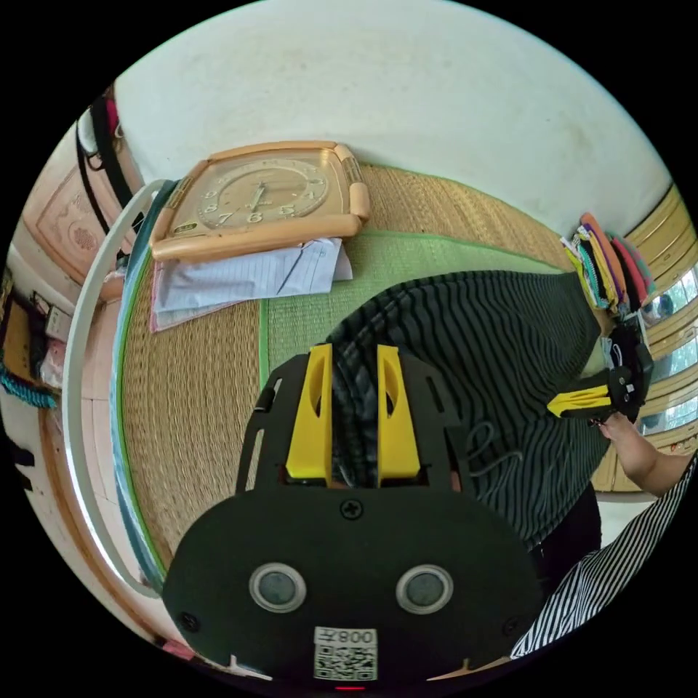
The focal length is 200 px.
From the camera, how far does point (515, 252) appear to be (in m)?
0.43

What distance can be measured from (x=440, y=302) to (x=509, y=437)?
0.834 feet

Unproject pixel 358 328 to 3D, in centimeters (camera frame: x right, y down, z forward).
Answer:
(0.6, -3.4, 25.8)

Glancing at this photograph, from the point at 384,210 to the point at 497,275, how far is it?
0.944 feet

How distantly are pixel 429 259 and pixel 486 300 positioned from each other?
13.9 cm

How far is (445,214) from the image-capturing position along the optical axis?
41.4cm

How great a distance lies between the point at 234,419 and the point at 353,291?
256mm

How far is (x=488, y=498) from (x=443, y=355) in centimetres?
25.5

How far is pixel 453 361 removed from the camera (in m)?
0.29

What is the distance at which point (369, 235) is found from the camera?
0.35 meters

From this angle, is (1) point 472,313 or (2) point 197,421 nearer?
(2) point 197,421

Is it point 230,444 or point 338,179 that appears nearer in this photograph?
point 230,444

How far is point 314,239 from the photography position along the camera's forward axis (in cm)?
28.1

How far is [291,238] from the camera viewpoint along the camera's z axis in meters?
0.26

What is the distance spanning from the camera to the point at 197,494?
0.20m

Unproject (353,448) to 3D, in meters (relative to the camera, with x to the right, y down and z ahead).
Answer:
(0.000, 0.109, 0.225)

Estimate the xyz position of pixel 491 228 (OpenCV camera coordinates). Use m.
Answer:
(0.394, -0.361, 0.439)

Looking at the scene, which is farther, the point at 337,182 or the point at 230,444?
the point at 337,182

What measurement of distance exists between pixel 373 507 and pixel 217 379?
11.03 inches

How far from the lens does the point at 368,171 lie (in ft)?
1.36

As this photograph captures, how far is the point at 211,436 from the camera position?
0.740 ft
